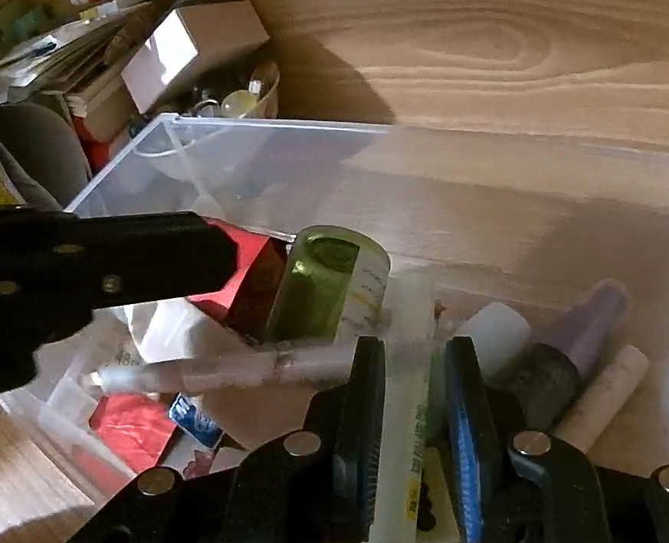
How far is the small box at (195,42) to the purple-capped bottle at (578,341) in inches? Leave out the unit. 9.6
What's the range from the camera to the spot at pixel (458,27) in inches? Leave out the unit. 9.2
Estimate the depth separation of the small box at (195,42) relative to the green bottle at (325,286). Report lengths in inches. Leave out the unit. 2.7
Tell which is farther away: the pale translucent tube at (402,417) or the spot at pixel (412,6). spot at pixel (412,6)
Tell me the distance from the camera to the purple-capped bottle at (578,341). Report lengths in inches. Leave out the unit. 5.9
